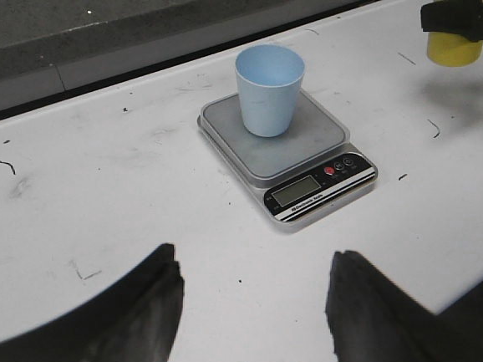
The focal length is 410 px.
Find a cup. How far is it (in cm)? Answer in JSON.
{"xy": [271, 71], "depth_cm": 46.7}
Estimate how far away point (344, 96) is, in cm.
59.7
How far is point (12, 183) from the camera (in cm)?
46.9
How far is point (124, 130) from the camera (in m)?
0.531
